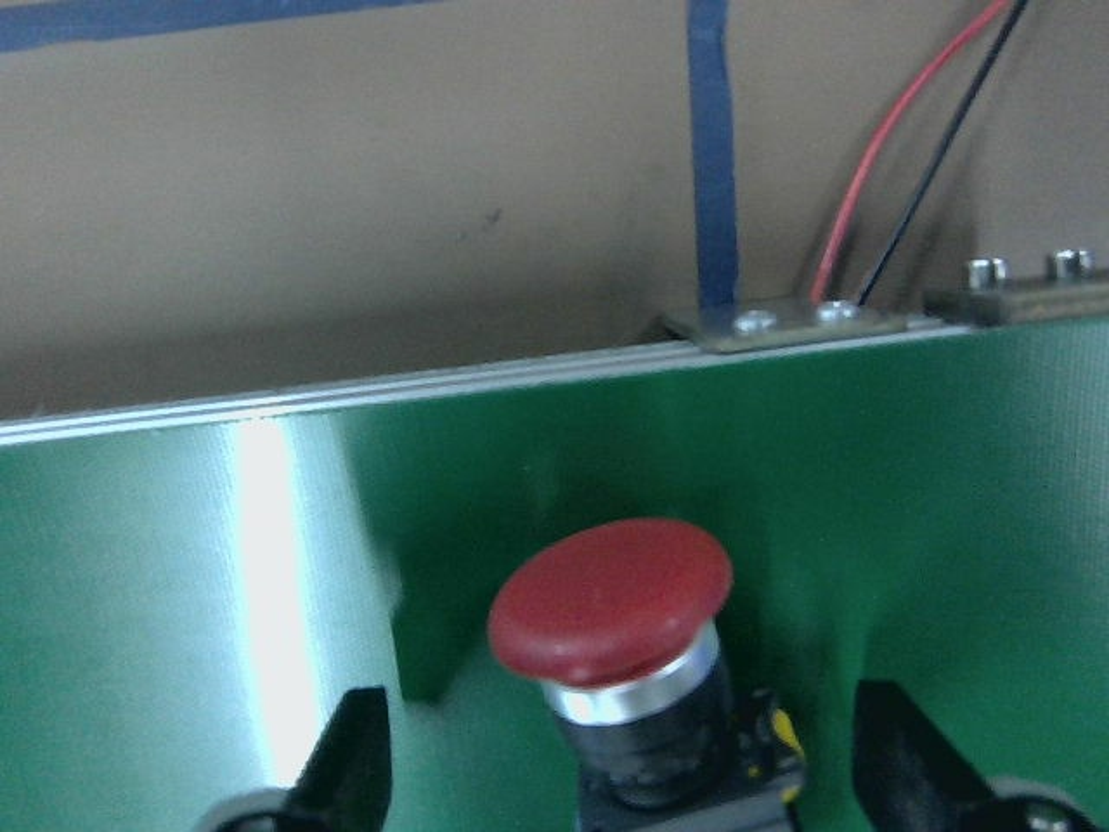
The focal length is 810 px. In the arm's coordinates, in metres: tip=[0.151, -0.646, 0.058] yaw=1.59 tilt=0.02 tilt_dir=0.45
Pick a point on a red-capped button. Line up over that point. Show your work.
Red-capped button: at (614, 598)
Spot straight below the gripper: (617, 706)
Error right in the image ≈ -0.002 m
Error up in the image ≈ 0.034 m
Image right, in the arm's axes = (cos(yaw), sin(yaw)) = (cos(1.59), sin(1.59)) = (-0.019, 1.000)
Image up, in the arm's axes = (-sin(yaw), cos(yaw)) = (-1.000, -0.019)
Move = error right * image right + error up * image up = -0.002 * (-0.019, 1.000) + 0.034 * (-1.000, -0.019) = (-0.034, -0.003) m
New position = tip + move = (0.151, -0.646) + (-0.034, -0.003) = (0.117, -0.649) m
Length of the move = sqrt((-0.034)^2 + (-0.003)^2) = 0.034 m
Lined up already (within 0.02 m)? 0.034 >= 0.02, so no
